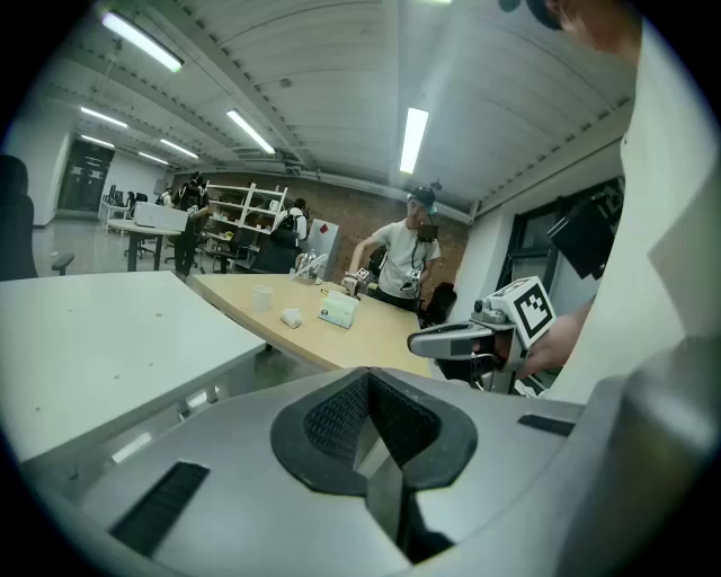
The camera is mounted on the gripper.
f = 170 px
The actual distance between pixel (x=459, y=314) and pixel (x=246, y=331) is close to 10.5 ft.
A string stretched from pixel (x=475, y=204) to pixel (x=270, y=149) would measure 13.4 ft.
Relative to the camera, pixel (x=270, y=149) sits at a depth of 7.8 ft.
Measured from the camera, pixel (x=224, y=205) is 10.9 ft away.
